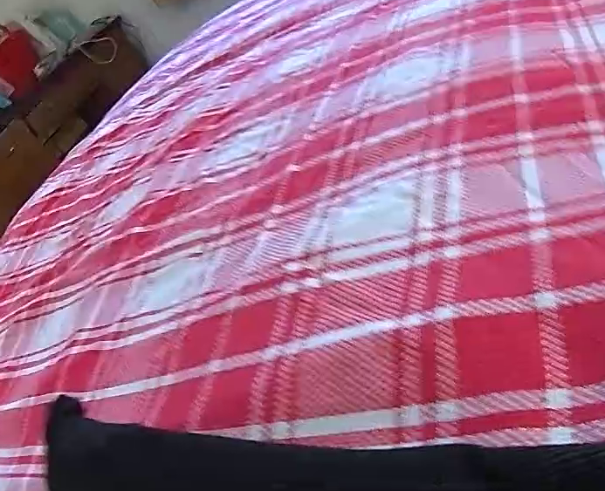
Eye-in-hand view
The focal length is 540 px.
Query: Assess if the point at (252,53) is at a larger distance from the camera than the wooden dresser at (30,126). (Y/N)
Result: N.
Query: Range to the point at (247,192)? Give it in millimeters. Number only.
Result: 396
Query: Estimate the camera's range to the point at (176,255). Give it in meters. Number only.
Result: 0.391
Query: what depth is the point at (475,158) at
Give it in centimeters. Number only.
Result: 27.5
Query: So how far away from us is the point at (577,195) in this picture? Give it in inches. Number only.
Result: 8.5
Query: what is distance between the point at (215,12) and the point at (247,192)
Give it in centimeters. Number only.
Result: 228.7
